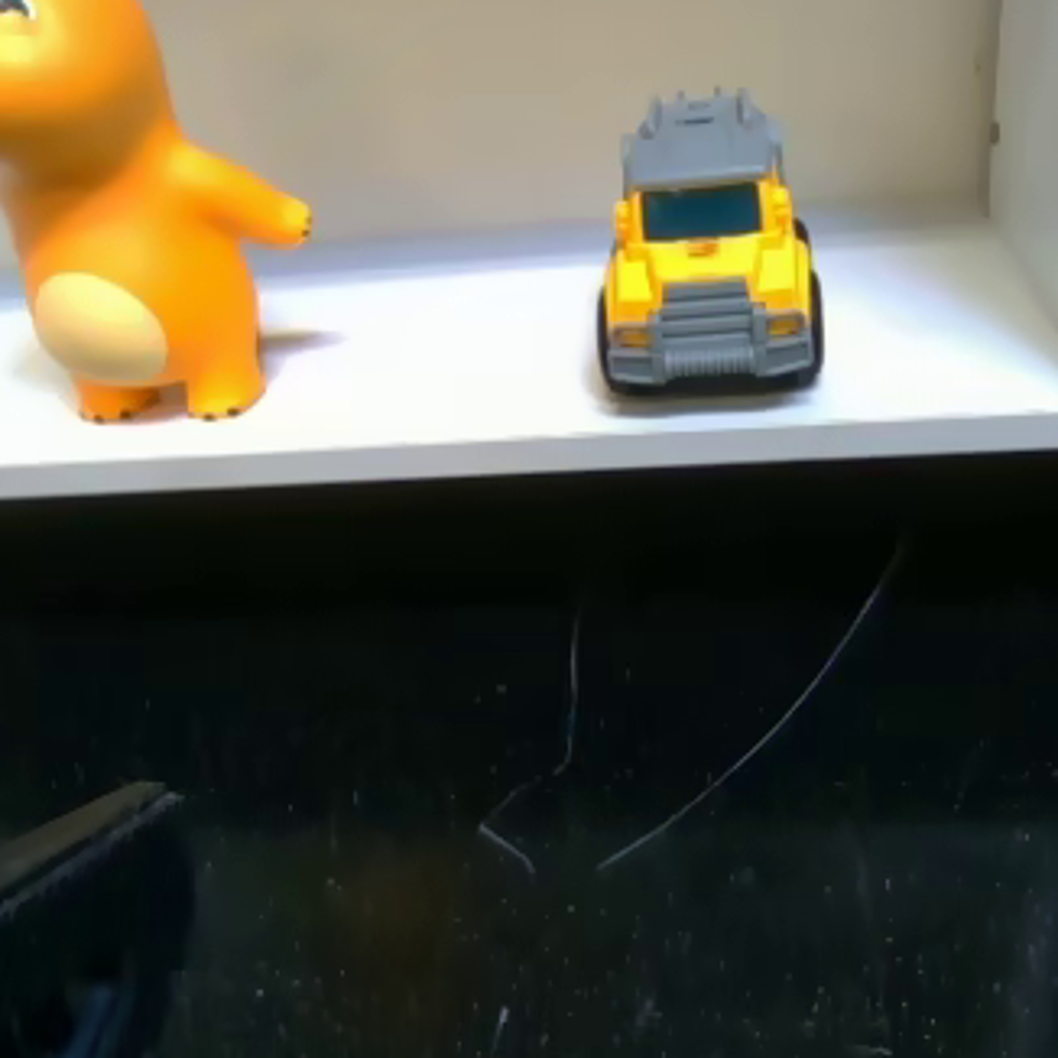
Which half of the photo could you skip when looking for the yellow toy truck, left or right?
Left.
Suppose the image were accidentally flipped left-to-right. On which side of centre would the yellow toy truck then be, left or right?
Left.
